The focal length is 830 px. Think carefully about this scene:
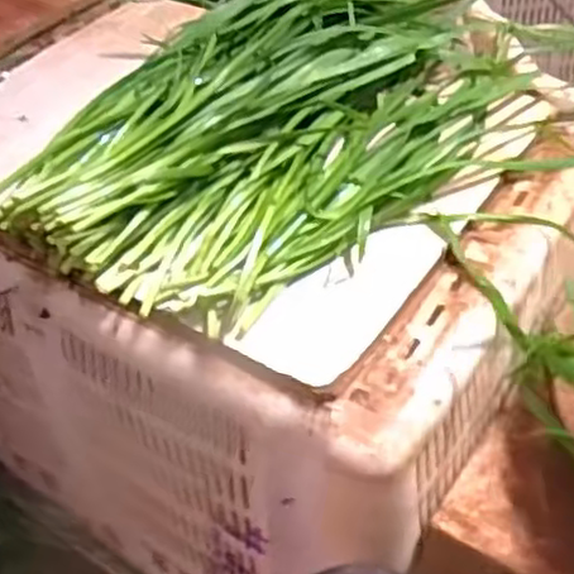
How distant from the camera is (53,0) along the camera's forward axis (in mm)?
930

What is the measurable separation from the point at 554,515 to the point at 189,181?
34.3 centimetres

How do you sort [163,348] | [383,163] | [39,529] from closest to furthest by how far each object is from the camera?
[163,348] < [383,163] < [39,529]

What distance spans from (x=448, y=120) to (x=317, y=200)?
0.512 feet

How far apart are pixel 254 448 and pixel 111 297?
142 mm

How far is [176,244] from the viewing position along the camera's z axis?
60.0 centimetres

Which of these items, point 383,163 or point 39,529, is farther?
point 39,529

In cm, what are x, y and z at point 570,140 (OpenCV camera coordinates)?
(23.5, -12.2, 69.4)

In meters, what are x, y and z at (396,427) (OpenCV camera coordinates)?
(0.065, 0.084, 0.508)

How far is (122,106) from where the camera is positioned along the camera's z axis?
0.666 metres

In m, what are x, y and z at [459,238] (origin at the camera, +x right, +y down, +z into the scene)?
(0.126, -0.036, 0.613)

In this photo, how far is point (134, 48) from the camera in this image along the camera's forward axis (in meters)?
0.856

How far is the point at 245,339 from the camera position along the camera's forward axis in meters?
0.544

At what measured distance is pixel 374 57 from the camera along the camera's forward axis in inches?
27.76

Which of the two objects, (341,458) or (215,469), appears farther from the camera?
(215,469)

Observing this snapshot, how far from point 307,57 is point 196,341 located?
0.275m

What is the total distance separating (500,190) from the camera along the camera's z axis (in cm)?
65.2

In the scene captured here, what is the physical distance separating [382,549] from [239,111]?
0.334m

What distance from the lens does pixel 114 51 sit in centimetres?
85.1

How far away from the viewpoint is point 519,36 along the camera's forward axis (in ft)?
2.703

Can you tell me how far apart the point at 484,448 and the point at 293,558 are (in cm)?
15.6

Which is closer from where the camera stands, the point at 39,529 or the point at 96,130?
the point at 96,130

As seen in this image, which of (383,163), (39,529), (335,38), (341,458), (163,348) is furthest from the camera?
(39,529)
